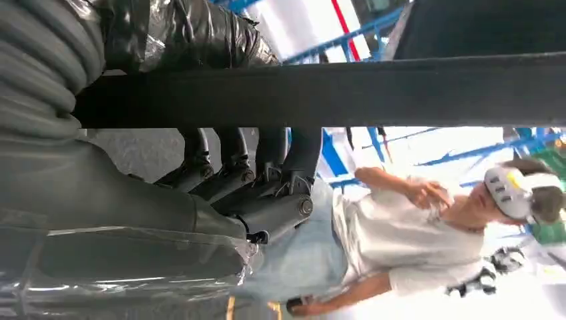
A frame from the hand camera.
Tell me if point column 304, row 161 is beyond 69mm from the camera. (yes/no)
yes
